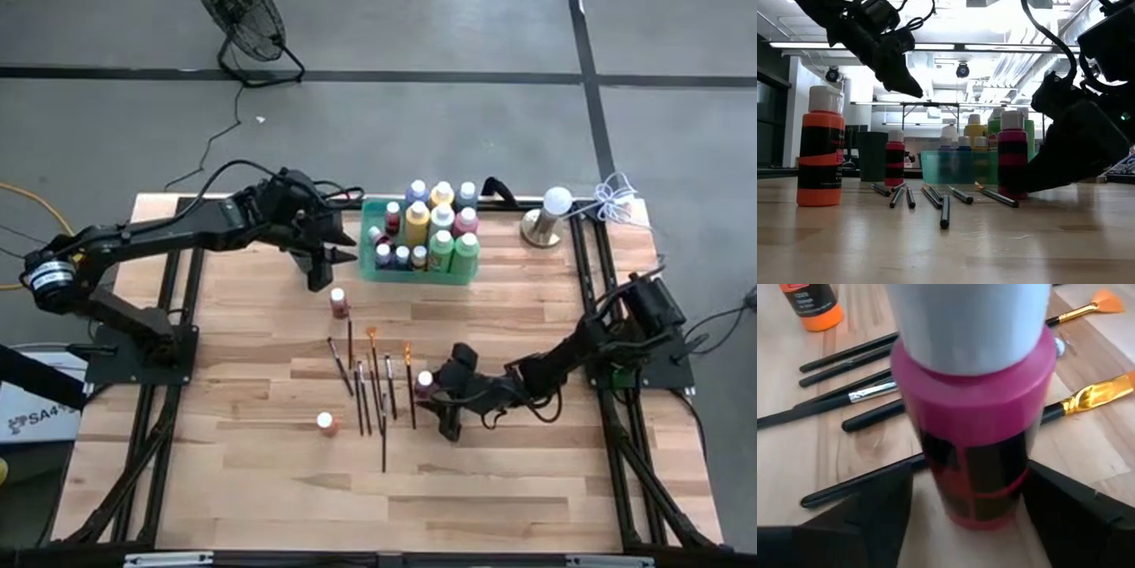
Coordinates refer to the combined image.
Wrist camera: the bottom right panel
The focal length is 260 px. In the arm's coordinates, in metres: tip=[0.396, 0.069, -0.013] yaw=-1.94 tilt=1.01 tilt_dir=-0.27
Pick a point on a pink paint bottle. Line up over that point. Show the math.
Pink paint bottle: at (972, 413)
Where the gripper would land: (972, 471)
Gap right in the image ≈ 0.004 m
Gap up in the image ≈ -0.021 m, after correcting for the viewing angle (in raw pixels, the point is above the landing spot)
Image right, in the arm's axes = (cos(yaw), sin(yaw)) = (cos(-1.94), sin(-1.94)) = (-0.361, -0.933)
Image up, in the arm's axes = (-sin(yaw), cos(yaw)) = (0.933, -0.361)
Move = gap right · image right + gap up · image up = 0.004 · (-0.361, -0.933) + (-0.021) · (0.933, -0.361) = (-0.021, 0.004) m
Target = tip + move = (0.396, 0.069) + (-0.021, 0.004) = (0.375, 0.073) m
Distance to move = √((-0.021)² + 0.004²) = 0.021 m
Already lined up (within 0.02 m)? 0.021 ≥ 0.02, so no
